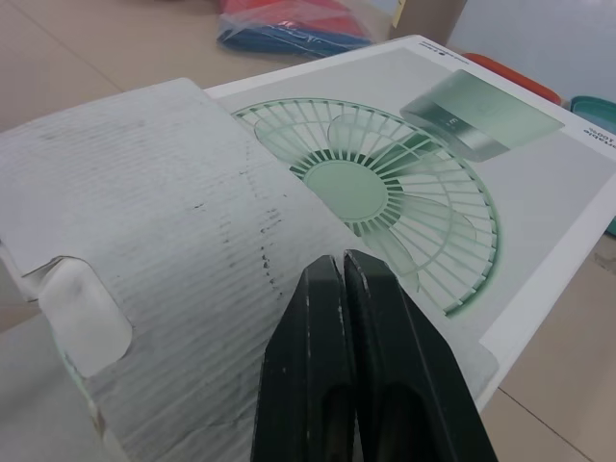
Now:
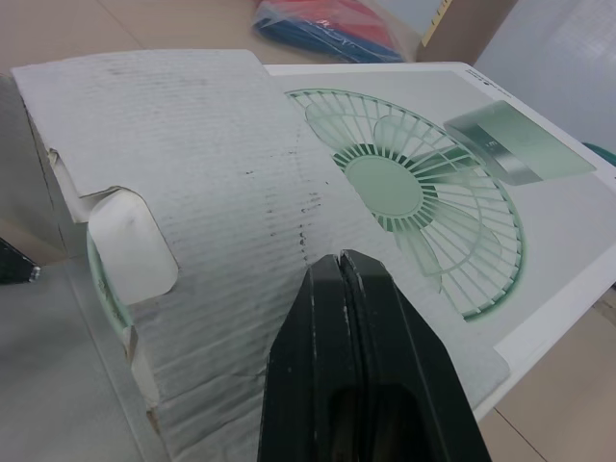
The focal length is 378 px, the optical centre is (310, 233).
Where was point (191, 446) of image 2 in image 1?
out of view
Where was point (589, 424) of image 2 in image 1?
[606, 392]
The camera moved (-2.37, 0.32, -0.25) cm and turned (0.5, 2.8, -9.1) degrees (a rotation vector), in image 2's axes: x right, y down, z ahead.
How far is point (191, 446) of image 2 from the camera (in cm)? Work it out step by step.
In image 1: out of view, so can't triangulate
Depth ≈ 7.8 cm
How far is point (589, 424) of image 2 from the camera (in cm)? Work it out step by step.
In image 1: (606, 392)
Lens distortion: small
Without the rotation = (606, 392) rotated by (-0.5, -2.8, 9.1) degrees = (551, 432)
Parallax in x = 551 - 589 = -38 px
Pixels from centre = 551 - 310 = 241 px
Depth = (focal length · move right - pixels from centre · move ahead) / parallax = (378 · (-2.37) - 241 · (-0.25)) / (-38) = (-895.86 - (-60.25)) / (-38) = -835.61 / (-38) = 22.0 cm
